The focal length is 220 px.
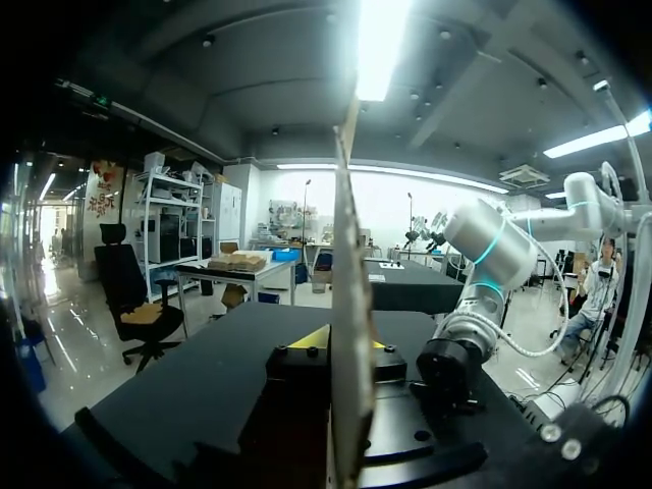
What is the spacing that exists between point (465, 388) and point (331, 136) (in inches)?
198.07

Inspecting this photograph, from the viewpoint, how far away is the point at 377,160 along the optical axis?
4367 millimetres

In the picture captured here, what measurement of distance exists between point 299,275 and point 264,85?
3.514 meters

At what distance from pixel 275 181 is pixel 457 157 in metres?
4.574

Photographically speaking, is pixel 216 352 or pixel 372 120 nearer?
pixel 216 352

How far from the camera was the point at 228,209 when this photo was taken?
375.2 centimetres

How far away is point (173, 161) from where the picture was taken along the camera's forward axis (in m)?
3.422

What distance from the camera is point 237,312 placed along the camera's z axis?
0.650 m

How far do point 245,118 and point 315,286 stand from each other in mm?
3651

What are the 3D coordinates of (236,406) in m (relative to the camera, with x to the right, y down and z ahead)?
(-0.158, 0.248, 0.249)

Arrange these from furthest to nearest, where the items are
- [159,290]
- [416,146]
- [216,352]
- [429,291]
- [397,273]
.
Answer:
[416,146] → [159,290] → [397,273] → [429,291] → [216,352]

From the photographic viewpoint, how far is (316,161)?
4455mm

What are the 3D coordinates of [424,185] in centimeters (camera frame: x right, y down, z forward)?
(219.1, -164.0, 480.0)

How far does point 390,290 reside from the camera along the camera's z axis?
1.169 m

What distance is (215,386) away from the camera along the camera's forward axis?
28.5cm

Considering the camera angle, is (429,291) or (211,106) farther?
(211,106)

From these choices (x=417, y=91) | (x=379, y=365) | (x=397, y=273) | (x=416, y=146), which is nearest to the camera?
(x=379, y=365)

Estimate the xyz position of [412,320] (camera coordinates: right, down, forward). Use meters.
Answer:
(0.254, 0.227, 0.656)

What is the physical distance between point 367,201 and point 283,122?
8.499 feet

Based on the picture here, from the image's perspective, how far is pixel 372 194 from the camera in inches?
189.75

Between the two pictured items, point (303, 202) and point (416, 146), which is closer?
point (416, 146)

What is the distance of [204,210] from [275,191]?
2.144 meters

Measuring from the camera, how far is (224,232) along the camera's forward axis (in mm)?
3691
